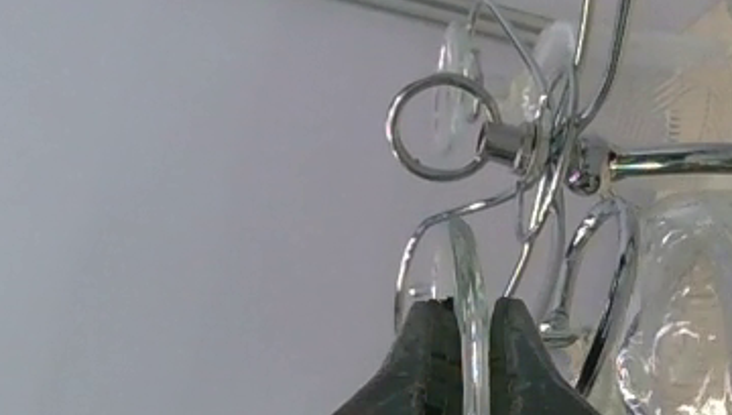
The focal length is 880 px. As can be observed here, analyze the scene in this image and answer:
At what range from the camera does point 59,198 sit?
0.923 m

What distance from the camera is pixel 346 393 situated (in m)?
0.922

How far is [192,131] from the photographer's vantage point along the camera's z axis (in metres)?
0.952

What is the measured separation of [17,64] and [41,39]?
34mm

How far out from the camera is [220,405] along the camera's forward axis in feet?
2.970

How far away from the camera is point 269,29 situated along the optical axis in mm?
982

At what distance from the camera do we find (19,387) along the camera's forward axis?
2.912ft

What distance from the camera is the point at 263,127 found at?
962mm

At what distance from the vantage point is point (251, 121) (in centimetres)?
96.1

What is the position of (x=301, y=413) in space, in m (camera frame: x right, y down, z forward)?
(-0.061, 0.208, 0.914)

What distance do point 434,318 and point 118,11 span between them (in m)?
0.907

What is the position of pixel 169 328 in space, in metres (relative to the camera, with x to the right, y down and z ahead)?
(-0.189, 0.120, 0.914)

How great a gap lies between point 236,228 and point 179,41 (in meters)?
0.209

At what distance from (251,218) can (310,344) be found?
14.4cm

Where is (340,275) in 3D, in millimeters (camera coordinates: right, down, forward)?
(-23, 71, 944)

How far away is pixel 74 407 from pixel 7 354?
8.0 cm

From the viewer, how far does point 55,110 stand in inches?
36.98
